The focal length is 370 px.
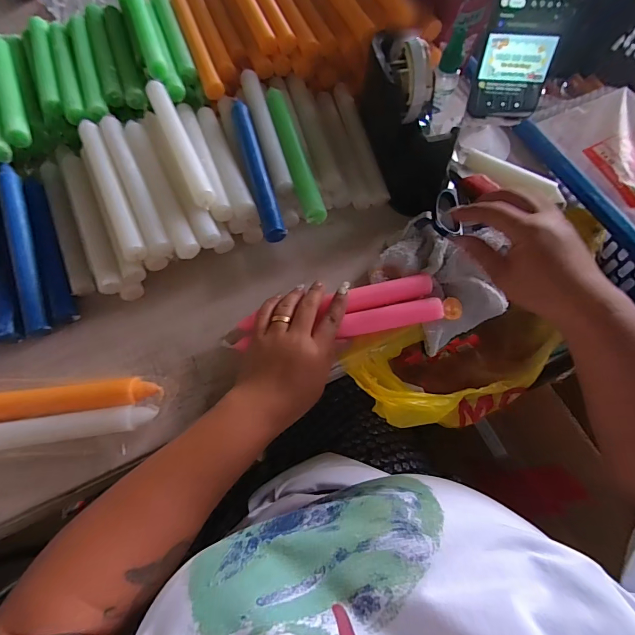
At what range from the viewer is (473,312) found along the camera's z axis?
38.6cm

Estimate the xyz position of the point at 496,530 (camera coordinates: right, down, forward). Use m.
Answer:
(0.110, 0.131, 0.227)

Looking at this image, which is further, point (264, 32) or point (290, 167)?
point (264, 32)

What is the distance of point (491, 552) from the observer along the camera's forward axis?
0.213 metres

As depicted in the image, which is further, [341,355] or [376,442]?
[376,442]

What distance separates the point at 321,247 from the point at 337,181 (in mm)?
79

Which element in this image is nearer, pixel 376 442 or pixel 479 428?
pixel 376 442

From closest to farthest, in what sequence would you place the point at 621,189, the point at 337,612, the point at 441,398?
the point at 337,612
the point at 441,398
the point at 621,189

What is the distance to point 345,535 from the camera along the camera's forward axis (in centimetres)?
22.9

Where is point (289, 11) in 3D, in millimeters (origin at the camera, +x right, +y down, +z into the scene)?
(-36, -391, 472)

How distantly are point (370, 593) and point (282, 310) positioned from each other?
224 millimetres

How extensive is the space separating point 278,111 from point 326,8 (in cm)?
18.2

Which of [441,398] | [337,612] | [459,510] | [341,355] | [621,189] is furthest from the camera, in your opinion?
[621,189]

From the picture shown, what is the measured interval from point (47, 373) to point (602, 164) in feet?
2.392

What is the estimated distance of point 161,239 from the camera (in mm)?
360

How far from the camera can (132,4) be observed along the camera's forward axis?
18.95 inches

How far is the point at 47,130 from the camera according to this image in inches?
17.98

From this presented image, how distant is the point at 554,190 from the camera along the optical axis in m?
0.428

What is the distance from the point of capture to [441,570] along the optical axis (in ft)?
0.658

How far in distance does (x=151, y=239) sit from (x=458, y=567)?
0.354 m

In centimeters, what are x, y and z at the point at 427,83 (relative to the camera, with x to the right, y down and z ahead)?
(11.0, -23.5, 37.1)

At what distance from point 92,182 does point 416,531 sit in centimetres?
44.6

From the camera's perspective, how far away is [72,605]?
0.236 m
